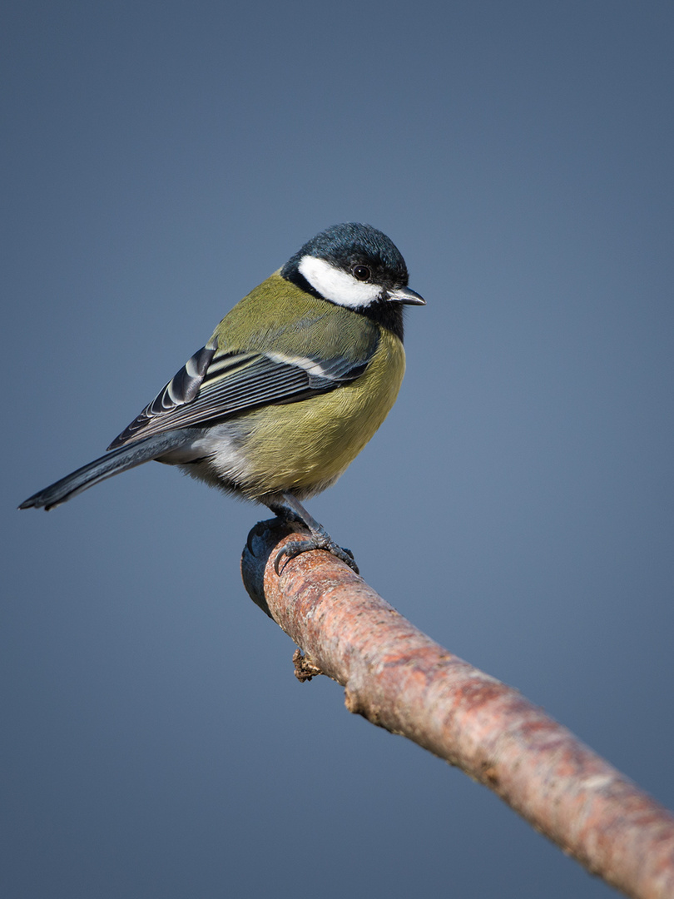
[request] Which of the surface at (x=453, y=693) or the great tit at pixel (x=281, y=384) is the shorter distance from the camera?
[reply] Going with the surface at (x=453, y=693).
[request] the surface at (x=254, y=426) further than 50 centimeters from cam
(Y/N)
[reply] N
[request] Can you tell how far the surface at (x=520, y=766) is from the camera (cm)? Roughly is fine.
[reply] That's 20 centimeters.
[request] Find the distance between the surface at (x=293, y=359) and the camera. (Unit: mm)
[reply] It's about 326 millimeters away.
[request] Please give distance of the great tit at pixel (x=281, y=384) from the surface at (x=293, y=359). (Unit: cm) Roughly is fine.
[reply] 1 centimeter
